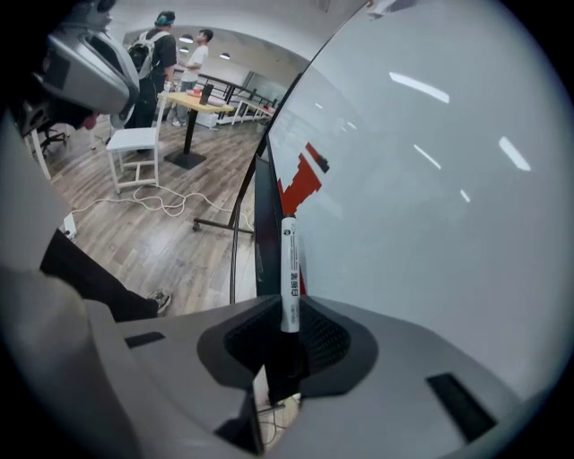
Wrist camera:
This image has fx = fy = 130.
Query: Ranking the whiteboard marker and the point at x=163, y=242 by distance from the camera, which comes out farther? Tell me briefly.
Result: Looks like the point at x=163, y=242.
